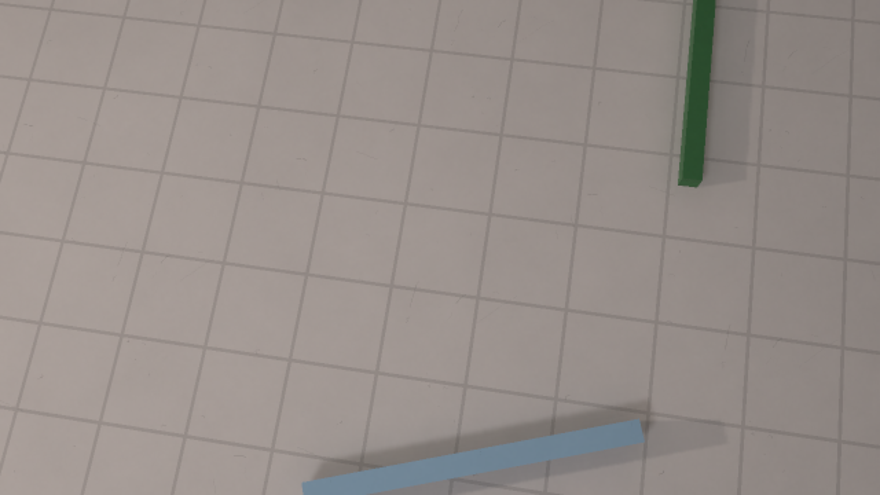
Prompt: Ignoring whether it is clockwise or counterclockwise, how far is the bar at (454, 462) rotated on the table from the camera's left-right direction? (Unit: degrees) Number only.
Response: 10

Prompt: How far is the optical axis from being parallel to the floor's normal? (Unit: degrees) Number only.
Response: 15

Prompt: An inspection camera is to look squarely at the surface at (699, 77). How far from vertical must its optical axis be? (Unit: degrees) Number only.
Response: 0

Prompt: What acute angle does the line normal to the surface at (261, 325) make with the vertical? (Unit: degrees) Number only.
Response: 0

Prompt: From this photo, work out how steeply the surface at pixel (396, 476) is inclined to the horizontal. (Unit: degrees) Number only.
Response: 0

